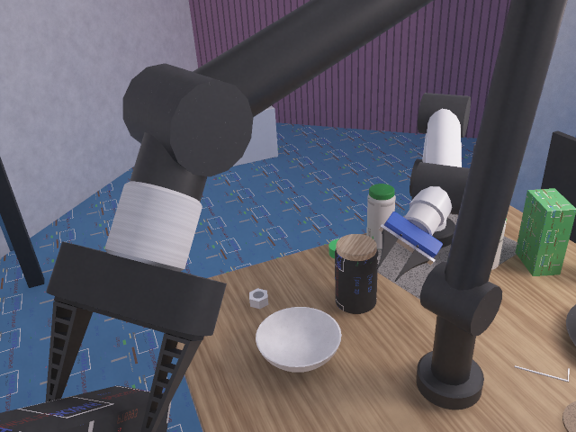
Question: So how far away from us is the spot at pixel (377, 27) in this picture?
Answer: Close to 49.4 cm.

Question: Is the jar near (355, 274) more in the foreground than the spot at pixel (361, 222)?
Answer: Yes.

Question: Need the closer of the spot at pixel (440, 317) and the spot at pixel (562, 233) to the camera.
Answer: The spot at pixel (440, 317) is in front.

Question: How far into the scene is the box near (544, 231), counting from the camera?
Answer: 107.0 cm, roughly.

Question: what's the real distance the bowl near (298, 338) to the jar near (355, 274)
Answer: roughly 16.6 cm

